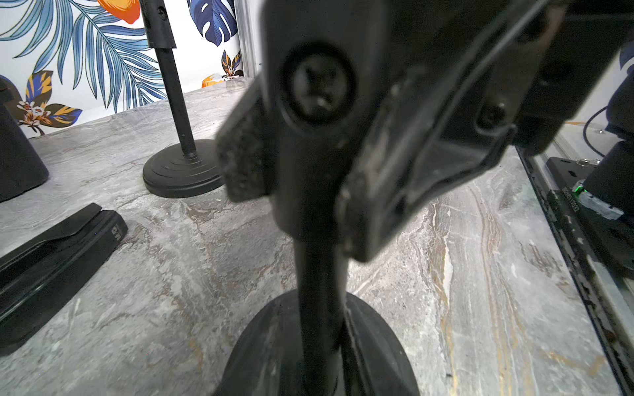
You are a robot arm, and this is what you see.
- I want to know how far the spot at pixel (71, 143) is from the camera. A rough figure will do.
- 0.34 meters
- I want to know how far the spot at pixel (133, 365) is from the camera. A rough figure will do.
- 0.13 meters
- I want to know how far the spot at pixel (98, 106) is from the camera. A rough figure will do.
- 0.45 meters
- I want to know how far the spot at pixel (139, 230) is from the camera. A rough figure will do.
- 0.22 meters
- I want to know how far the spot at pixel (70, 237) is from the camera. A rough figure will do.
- 0.17 meters
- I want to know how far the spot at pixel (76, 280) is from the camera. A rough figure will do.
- 0.17 meters
